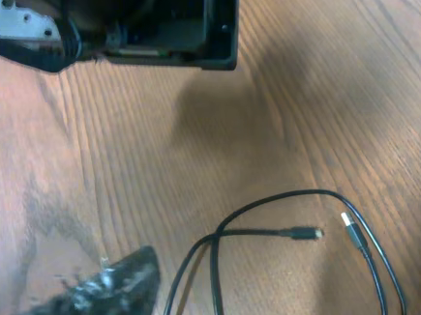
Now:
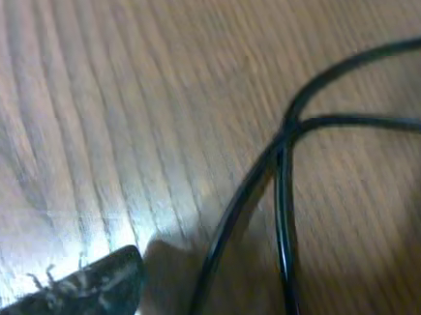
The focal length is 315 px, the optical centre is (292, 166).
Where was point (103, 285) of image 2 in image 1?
on the gripper
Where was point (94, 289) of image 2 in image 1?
on the gripper
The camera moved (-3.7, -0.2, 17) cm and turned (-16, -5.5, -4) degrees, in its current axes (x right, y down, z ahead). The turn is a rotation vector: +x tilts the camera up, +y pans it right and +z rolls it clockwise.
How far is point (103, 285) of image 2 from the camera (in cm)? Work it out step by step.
Match in image 1: it moves with the camera, so can't triangulate
Estimated depth ≈ 7.4 cm
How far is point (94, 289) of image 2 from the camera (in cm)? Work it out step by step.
Match in image 1: it moves with the camera, so can't triangulate
Estimated depth ≈ 7.2 cm
